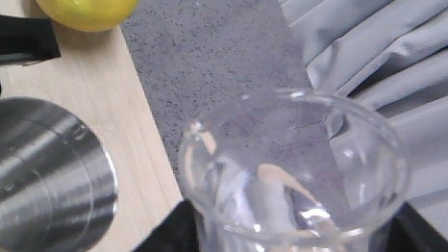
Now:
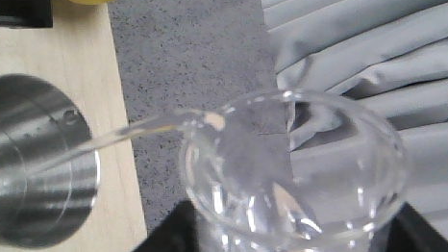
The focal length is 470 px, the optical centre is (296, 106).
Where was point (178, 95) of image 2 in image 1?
[208, 104]
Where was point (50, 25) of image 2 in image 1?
[58, 54]
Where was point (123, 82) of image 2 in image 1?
[151, 100]
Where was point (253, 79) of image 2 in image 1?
[282, 75]
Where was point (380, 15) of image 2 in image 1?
out of view
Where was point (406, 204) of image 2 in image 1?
on the gripper
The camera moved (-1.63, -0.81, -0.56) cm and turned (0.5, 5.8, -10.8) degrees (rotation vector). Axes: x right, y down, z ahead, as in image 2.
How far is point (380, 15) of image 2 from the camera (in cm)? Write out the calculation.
Match in image 1: out of view, so can't triangulate
Depth ≈ 61.6 cm
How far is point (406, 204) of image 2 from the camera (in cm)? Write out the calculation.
Match in image 1: it moves with the camera, so can't triangulate
Depth ≈ 11.5 cm
